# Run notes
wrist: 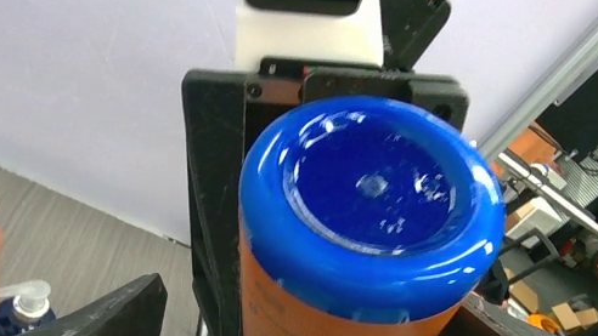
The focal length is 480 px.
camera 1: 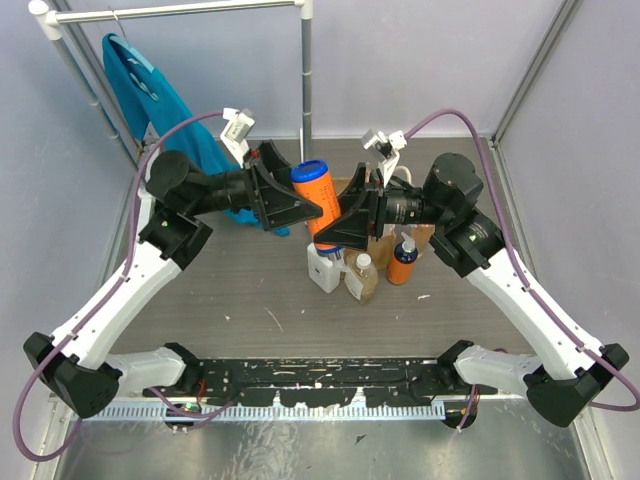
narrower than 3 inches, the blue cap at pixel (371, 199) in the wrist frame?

yes

